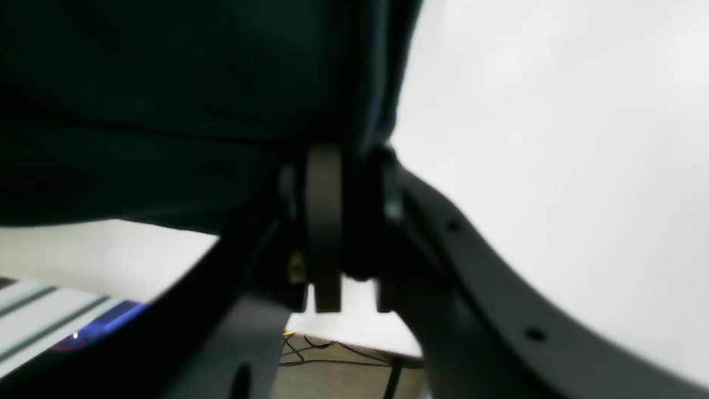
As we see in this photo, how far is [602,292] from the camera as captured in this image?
0.120m

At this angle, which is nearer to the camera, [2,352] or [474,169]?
[474,169]

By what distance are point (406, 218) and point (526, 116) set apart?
0.049 meters

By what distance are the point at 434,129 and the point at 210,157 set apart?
2.68 inches

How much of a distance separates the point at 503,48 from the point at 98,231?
0.156 meters

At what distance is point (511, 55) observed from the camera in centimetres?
10.8

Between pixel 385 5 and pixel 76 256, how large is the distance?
154mm

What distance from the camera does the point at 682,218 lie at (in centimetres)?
10.9

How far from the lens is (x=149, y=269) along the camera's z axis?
15.8 centimetres

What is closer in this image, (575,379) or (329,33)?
(575,379)

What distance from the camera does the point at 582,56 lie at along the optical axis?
4.08 inches

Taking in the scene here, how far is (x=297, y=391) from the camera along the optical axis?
1.130m

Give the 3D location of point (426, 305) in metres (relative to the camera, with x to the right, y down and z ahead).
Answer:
(0.014, 0.020, 0.081)

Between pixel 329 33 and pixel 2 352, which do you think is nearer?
pixel 329 33

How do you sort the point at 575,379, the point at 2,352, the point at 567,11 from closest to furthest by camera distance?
the point at 575,379
the point at 567,11
the point at 2,352

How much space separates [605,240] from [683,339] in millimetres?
37

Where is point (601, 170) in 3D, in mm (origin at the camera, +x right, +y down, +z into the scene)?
(65, -8, 110)

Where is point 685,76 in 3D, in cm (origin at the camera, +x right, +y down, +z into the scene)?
(8.0, -3.0, 9.9)

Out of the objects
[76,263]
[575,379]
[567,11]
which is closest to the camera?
[575,379]

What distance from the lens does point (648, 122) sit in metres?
0.104

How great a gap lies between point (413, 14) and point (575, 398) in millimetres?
93

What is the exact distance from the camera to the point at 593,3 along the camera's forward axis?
100mm

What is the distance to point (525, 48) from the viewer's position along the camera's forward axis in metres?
0.106
